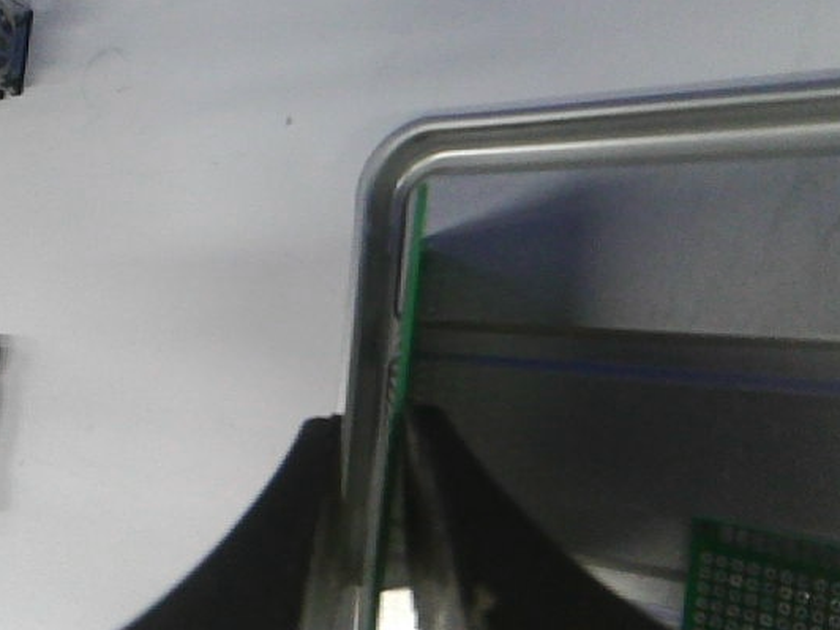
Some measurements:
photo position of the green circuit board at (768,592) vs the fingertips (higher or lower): Lower.
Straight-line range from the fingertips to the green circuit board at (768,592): 7.7 cm.
